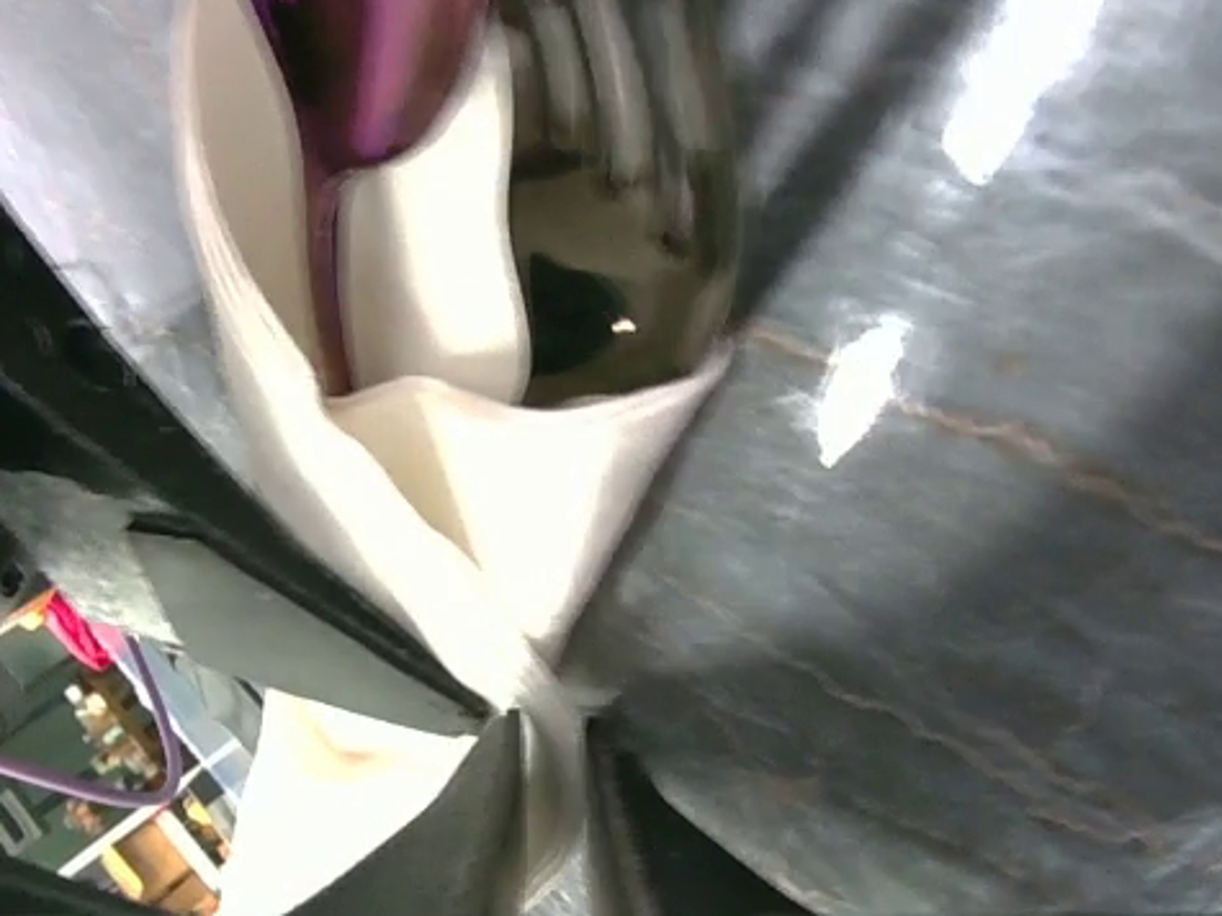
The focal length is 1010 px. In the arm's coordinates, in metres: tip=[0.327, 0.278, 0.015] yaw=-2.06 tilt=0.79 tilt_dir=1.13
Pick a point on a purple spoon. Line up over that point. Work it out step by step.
Purple spoon: pixel (374, 55)
Going straight down, the gripper lands at: (585, 716)
Gap right in the picture ≈ -0.016 m
Gap up in the picture ≈ 0.094 m
Picture right, in the arm's axes = (cos(yaw), sin(yaw)) = (cos(-2.06), sin(-2.06)) = (-0.470, -0.883)
Picture up, in the arm's axes = (-sin(yaw), cos(yaw)) = (0.883, -0.470)
Move = gap right · picture right + gap up · picture up = -0.016 · (-0.470, -0.883) + 0.094 · (0.883, -0.470) = (0.091, -0.030) m
Goal = tip + move = (0.327, 0.278) + (0.091, -0.030) = (0.418, 0.248) m
Distance to move = √(0.091² + (-0.030)²) = 0.096 m
Lined up before the move (within 0.02 m)? 0.096 ≥ 0.02, so no
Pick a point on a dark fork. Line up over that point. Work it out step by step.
Dark fork: pixel (626, 214)
Going straight down, the gripper lands at: (585, 716)
Gap right in the picture ≈ 0.006 m
Gap up in the picture ≈ 0.086 m
Picture right, in the arm's axes = (cos(yaw), sin(yaw)) = (cos(-2.06), sin(-2.06)) = (-0.470, -0.883)
Picture up, in the arm's axes = (-sin(yaw), cos(yaw)) = (0.883, -0.470)
Move = gap right · picture right + gap up · picture up = 0.006 · (-0.470, -0.883) + 0.086 · (0.883, -0.470) = (0.073, -0.046) m
Goal = tip + move = (0.327, 0.278) + (0.073, -0.046) = (0.400, 0.232) m
Distance to move = √(0.073² + (-0.046)²) = 0.086 m
Lined up before the move (within 0.02 m)? 0.086 ≥ 0.02, so no
